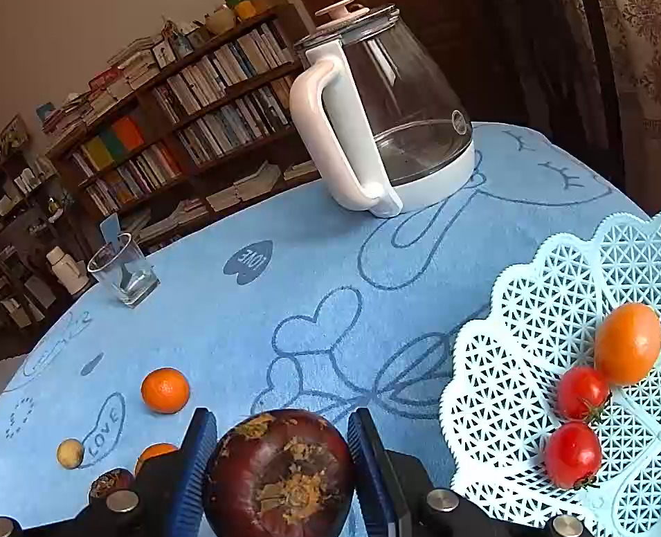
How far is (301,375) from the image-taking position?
0.286 meters

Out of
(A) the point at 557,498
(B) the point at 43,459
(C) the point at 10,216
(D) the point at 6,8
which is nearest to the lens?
(A) the point at 557,498

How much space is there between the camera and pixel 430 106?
370 mm

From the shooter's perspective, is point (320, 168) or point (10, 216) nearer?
point (320, 168)

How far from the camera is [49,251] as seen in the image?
75.80 inches

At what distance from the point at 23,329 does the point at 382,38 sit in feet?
12.660

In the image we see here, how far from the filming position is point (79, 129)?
6.395ft

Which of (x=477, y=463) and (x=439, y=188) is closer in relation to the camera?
(x=477, y=463)

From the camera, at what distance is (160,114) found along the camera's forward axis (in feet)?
6.268

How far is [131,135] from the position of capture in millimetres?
2029

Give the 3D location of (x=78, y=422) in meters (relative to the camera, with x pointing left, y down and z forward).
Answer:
(0.246, 0.149, 0.346)

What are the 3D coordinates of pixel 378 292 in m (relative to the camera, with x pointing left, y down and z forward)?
(-0.036, 0.018, 0.322)

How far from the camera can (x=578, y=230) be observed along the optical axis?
27.8cm

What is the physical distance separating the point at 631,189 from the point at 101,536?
4.280ft

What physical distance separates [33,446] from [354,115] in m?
0.458

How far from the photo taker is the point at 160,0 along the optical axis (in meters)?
1.663
